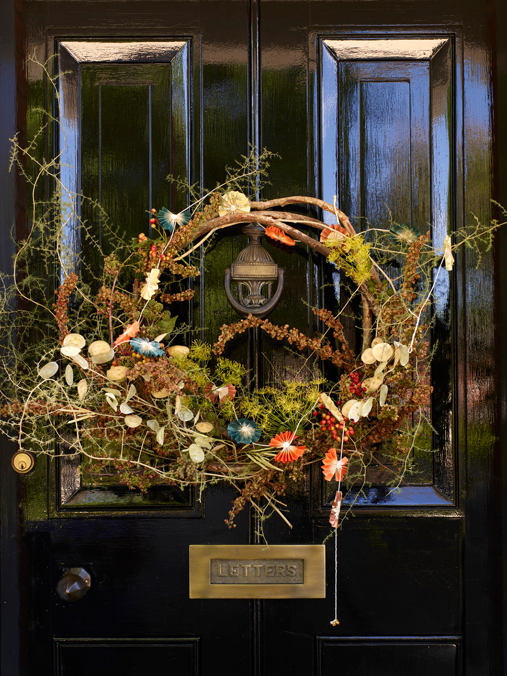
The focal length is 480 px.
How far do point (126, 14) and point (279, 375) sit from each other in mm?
1112

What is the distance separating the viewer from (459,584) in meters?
1.34

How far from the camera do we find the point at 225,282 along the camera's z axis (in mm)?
1291

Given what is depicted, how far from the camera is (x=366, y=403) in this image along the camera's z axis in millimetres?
1150

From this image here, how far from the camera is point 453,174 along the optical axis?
4.48ft

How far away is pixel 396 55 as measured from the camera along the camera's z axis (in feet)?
4.46

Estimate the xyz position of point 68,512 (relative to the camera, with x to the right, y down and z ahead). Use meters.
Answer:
(-0.52, 0.49, 1.36)

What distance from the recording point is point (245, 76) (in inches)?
53.6

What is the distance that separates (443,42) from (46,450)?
161 centimetres

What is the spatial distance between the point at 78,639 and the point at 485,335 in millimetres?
1424

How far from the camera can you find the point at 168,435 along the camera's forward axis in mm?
1227

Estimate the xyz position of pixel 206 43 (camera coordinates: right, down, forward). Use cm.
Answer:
(-13, -84, 136)

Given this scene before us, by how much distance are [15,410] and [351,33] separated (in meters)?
1.38

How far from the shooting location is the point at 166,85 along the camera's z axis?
137 cm

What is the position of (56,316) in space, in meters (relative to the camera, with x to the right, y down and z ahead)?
(-0.51, -0.06, 1.23)

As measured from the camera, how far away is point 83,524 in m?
1.35

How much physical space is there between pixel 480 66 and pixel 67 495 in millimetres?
1692

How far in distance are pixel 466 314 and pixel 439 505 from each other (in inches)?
21.5
